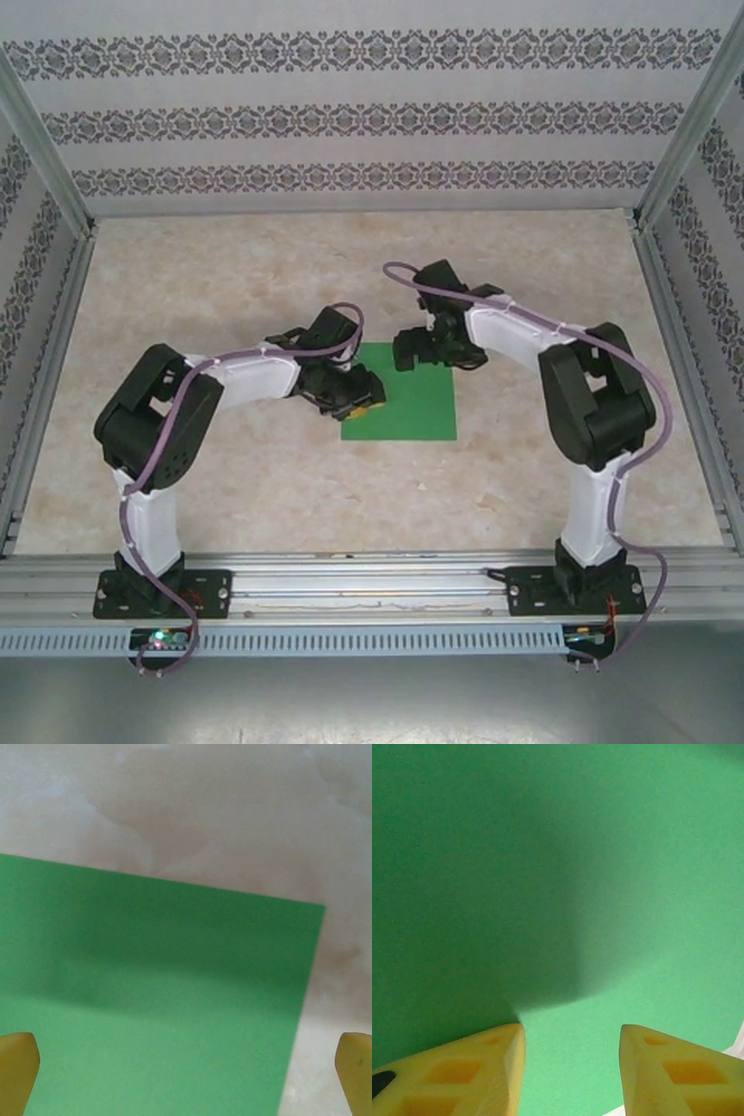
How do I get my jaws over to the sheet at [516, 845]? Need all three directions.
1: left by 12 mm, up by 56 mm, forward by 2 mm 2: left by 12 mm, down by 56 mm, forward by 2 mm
1
